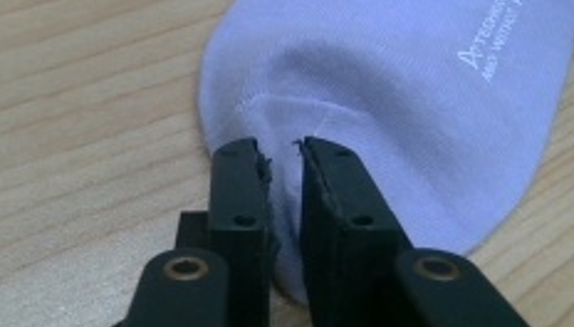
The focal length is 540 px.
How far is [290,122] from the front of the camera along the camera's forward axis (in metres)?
0.103

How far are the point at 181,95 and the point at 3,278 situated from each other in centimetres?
5.5

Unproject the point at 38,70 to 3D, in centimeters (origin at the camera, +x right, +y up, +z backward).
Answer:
(-5.8, 2.2, -12.0)

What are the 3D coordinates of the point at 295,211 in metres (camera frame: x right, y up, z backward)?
(0.001, -0.009, -0.096)

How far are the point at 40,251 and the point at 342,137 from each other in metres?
0.064

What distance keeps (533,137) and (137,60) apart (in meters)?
0.095

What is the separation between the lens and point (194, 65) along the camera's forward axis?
128 mm

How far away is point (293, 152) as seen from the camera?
101 millimetres

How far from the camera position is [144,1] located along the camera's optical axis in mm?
134

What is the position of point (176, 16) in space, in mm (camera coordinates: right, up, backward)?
(-28, 37, -133)

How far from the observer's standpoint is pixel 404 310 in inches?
2.67

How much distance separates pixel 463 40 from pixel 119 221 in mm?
94

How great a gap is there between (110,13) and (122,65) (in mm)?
16

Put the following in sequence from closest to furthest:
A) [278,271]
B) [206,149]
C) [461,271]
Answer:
1. [461,271]
2. [278,271]
3. [206,149]

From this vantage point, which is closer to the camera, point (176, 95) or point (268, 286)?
point (268, 286)

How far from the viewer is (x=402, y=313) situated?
69mm

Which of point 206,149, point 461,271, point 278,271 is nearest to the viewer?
point 461,271

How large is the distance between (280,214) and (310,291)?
15 mm

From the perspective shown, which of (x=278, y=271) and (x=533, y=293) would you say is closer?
(x=278, y=271)

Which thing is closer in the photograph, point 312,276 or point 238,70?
point 312,276

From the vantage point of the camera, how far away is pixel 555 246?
125 millimetres

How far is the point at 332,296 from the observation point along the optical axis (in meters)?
0.077

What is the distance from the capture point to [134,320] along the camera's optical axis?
0.059 m
